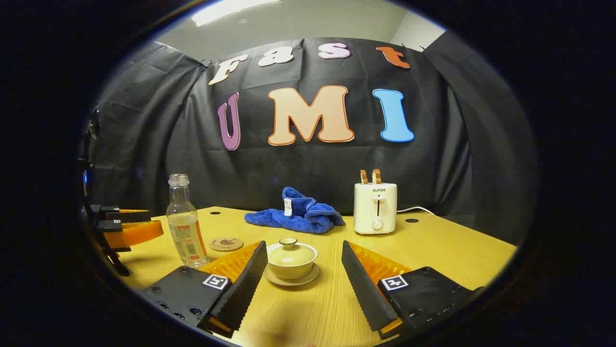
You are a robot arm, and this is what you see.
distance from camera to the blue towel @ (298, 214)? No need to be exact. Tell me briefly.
57 centimeters or so.
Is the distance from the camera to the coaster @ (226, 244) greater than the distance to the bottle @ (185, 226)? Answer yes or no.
yes
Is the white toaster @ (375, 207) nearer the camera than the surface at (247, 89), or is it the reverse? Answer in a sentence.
It's the white toaster @ (375, 207).
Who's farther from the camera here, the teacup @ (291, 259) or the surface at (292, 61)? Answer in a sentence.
The surface at (292, 61) is the more distant one.
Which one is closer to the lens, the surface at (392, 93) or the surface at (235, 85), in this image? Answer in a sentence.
That would be the surface at (392, 93).
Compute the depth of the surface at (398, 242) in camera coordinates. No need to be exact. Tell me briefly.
Around 34 centimeters.
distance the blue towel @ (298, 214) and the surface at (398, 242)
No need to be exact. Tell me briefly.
Somewhere around 37 centimeters.
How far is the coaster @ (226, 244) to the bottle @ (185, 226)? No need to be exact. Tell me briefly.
Close to 17 centimeters.
